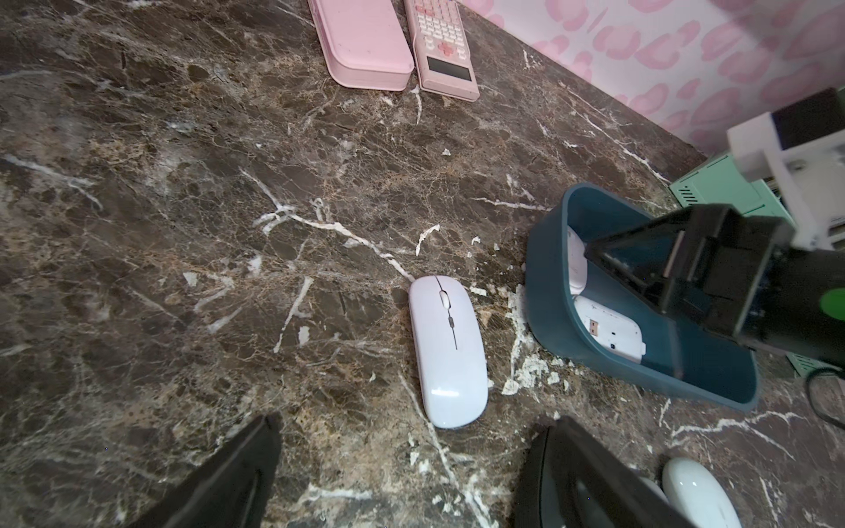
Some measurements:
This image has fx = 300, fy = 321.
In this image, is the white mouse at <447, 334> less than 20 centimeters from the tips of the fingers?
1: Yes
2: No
1: Yes
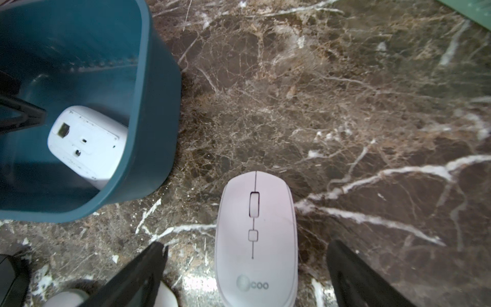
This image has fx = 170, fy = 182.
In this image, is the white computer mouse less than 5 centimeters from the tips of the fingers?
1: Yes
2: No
1: Yes
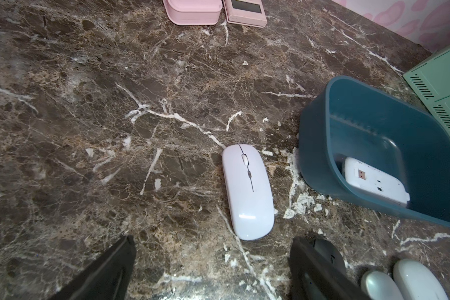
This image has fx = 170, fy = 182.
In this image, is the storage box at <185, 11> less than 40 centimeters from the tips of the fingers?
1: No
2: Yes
2: Yes
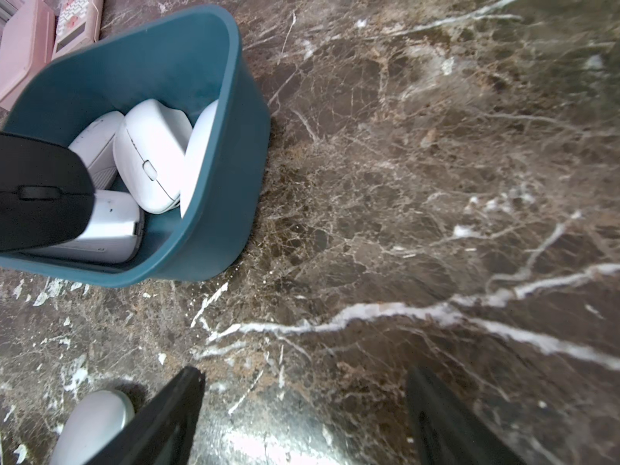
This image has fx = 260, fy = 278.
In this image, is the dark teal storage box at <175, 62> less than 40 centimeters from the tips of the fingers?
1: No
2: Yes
2: Yes
